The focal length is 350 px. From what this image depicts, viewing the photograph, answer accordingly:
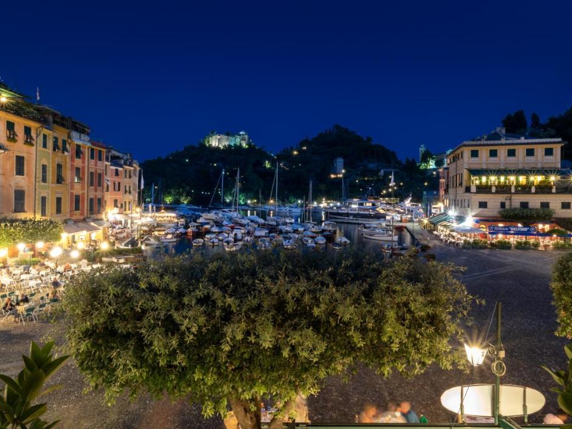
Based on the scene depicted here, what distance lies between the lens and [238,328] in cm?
517

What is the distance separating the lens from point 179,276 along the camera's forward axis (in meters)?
6.24

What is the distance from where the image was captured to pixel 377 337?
5.86m

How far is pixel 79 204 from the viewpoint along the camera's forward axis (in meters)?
35.5

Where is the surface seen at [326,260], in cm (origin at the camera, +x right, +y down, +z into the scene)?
(84, 91, 700)

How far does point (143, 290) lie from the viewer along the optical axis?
587cm

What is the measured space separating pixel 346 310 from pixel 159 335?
2.74 meters

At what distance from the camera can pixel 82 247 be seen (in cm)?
3319

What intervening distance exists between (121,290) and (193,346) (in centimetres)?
145

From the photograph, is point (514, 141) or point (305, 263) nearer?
point (305, 263)

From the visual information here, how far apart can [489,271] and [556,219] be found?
77.9 feet

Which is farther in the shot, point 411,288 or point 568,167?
point 568,167

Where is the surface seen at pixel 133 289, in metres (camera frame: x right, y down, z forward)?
(-2.37, 1.17, 5.62)

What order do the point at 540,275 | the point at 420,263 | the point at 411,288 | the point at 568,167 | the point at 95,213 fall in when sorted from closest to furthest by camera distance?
the point at 411,288 → the point at 420,263 → the point at 540,275 → the point at 95,213 → the point at 568,167

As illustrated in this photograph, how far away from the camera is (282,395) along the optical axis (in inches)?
228

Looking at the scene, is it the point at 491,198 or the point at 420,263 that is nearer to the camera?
the point at 420,263

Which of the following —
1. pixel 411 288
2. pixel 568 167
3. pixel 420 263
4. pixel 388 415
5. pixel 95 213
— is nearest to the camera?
pixel 411 288

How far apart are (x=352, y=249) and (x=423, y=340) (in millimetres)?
2224

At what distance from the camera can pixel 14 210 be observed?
26.6m

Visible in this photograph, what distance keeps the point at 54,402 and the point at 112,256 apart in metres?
20.7

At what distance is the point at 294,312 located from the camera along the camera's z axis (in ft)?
18.6

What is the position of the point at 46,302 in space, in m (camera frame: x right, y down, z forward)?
(-12.03, 4.40, 18.36)

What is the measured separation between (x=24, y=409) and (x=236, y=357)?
129 inches
